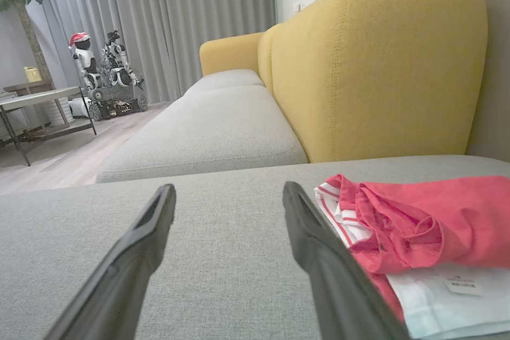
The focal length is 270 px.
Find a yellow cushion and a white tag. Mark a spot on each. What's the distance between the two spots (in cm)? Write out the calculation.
Yellow cushion: at (378, 54), depth ≈ 47.2 cm
White tag: at (462, 285), depth ≈ 19.2 cm
Offset across the image ≈ 30.9 cm
Depth offset = 47.2 - 19.2 = 28.0 cm
Total distance = √(offset across the image² + depth offset²) = √(30.9² + 28.0²) = 41.7 cm
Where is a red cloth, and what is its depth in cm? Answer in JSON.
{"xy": [469, 221], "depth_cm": 19.9}
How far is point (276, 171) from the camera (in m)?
0.45
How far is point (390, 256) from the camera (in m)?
0.20
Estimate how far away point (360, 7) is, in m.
0.46
